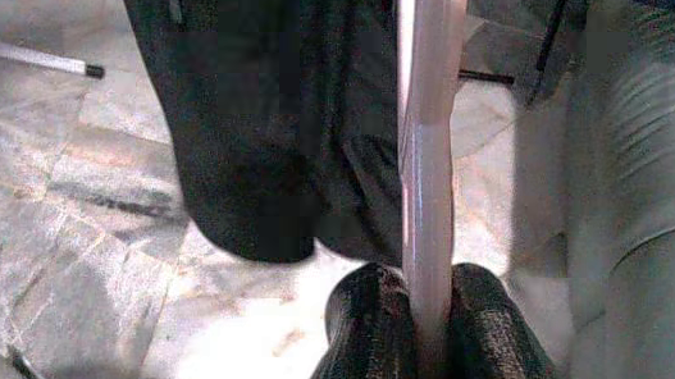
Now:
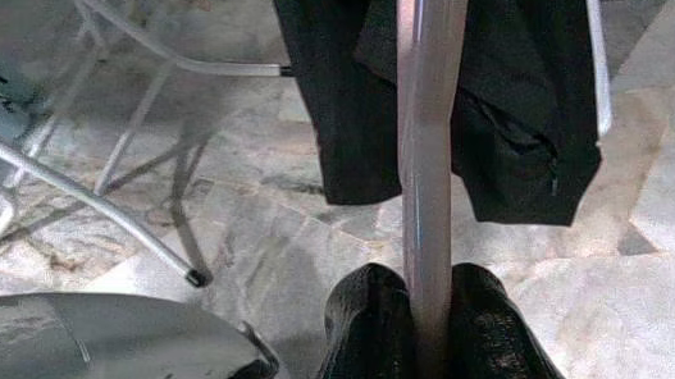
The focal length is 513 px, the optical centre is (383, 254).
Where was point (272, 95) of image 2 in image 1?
[72, 93]
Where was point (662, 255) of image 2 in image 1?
hidden
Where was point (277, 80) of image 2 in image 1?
[81, 78]
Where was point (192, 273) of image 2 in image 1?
out of view
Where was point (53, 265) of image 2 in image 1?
out of view
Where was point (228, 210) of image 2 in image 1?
out of view
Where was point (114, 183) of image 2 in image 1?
out of view
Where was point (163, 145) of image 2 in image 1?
out of view
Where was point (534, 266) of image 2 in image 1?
hidden
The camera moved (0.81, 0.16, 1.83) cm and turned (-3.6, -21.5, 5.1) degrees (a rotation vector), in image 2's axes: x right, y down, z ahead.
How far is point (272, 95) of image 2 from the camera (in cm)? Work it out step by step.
Same point in image 1: (72, 93)
Lens distortion: small
Without the rotation = (72, 93) rotated by (3.6, 21.5, -5.1) degrees = (279, 99)
Disparity in x = 279 - 272 = 7 px, too small to triangulate
Depth by eye ≈ 101.7 cm
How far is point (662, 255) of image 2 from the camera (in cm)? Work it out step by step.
Same point in image 1: hidden, so can't triangulate
Depth by eye ≈ 71.4 cm
